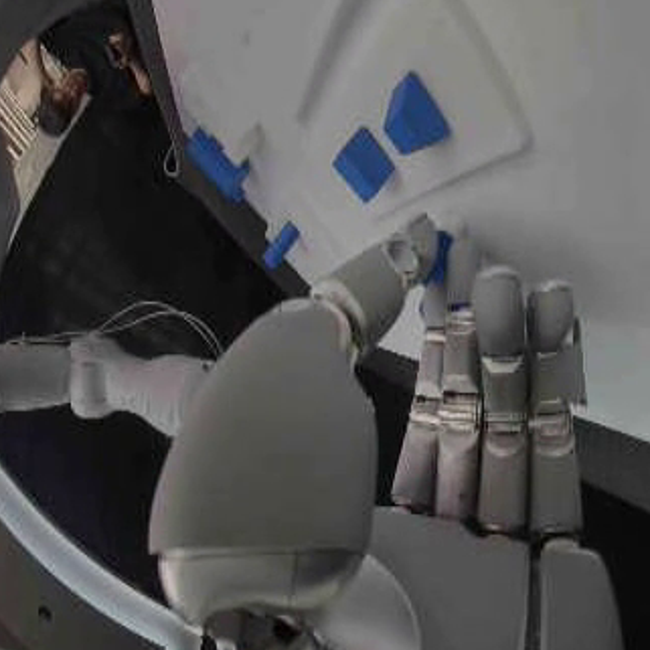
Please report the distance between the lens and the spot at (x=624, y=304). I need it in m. 0.065 m.
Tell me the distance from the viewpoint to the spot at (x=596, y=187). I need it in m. 0.054 m.
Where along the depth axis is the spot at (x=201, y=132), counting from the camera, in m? 0.230 m.
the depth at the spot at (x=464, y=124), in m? 0.073 m.
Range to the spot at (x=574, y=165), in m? 0.057 m.
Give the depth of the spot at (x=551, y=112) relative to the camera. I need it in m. 0.054 m.
